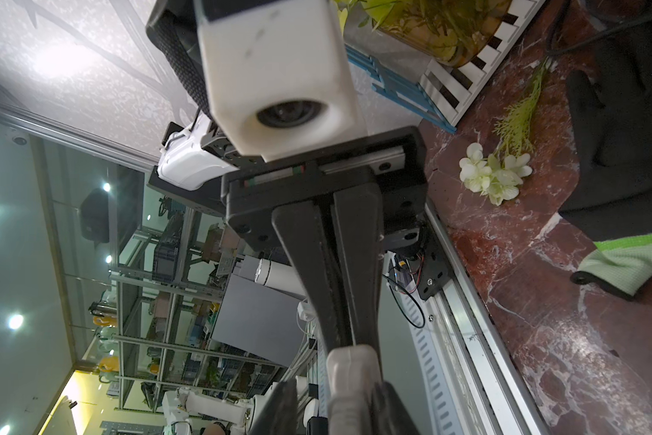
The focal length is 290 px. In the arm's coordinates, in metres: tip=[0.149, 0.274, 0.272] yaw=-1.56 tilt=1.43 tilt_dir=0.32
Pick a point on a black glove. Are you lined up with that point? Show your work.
Black glove: pixel (646, 125)
Where the gripper would land if lowered straight down: (335, 393)
Error right in the picture ≈ 0.099 m
Error up in the picture ≈ 0.207 m
Picture right, in the arm's axes = (cos(yaw), sin(yaw)) = (cos(-1.56), sin(-1.56)) = (0.011, -1.000)
Picture up, in the arm's axes = (-sin(yaw), cos(yaw)) = (1.000, 0.011)
Move = error right × picture right + error up × picture up = 0.099 × (0.011, -1.000) + 0.207 × (1.000, 0.011) = (0.208, -0.097) m
Goal = tip + move = (0.149, 0.274) + (0.208, -0.097) = (0.357, 0.177) m
Distance to move = √(0.208² + (-0.097)²) = 0.230 m
Lined up (within 0.02 m)? 0.230 ≥ 0.02, so no
